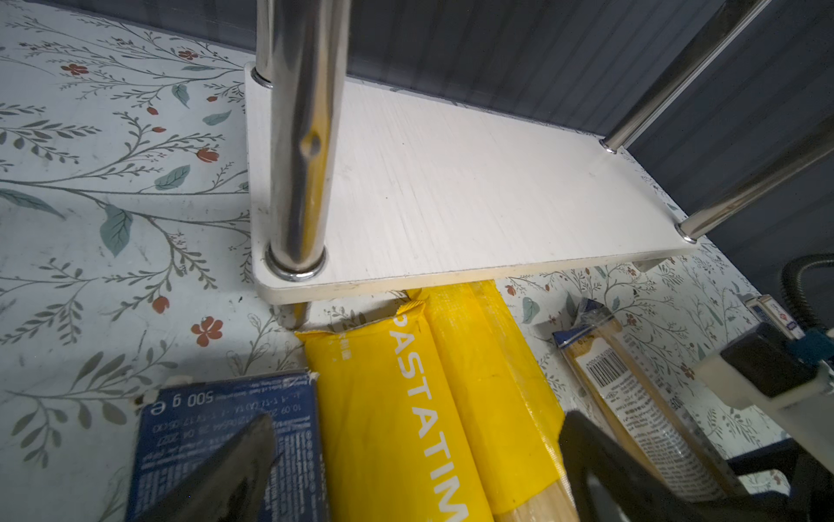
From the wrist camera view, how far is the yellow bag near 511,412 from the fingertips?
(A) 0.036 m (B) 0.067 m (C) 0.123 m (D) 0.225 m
C
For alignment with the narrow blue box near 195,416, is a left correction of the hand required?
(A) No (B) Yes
B
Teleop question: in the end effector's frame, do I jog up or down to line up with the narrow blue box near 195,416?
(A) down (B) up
A
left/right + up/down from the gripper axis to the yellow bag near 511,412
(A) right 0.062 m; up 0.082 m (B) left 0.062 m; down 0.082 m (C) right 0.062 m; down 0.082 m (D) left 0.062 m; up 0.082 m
C
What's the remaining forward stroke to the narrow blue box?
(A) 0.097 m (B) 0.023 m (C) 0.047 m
B
